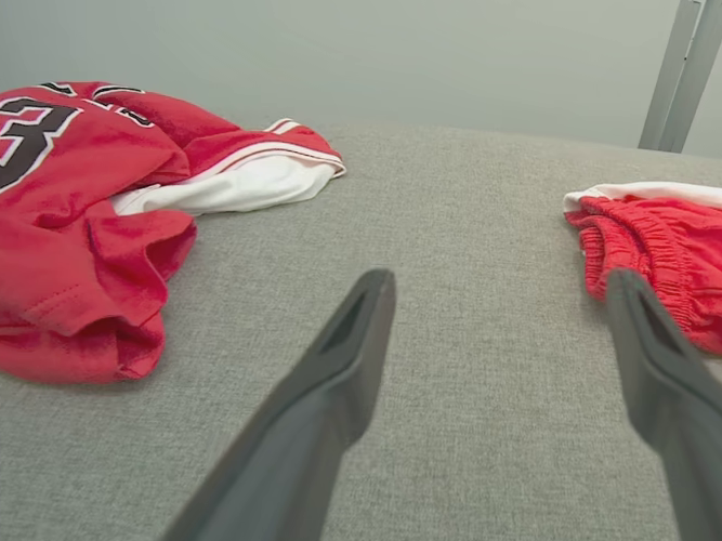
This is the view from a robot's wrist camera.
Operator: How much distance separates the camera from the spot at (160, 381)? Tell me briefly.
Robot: It's 0.248 m away.
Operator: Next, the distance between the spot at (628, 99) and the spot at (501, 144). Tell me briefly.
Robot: Looks like 0.404 m.
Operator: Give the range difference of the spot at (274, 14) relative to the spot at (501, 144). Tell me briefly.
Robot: My estimate is 0.298 m.
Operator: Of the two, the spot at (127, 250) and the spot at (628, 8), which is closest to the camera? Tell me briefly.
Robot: It's the spot at (127, 250).
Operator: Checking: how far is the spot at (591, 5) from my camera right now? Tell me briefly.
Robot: Close to 0.656 m.
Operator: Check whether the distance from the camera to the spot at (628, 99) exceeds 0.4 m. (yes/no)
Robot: yes
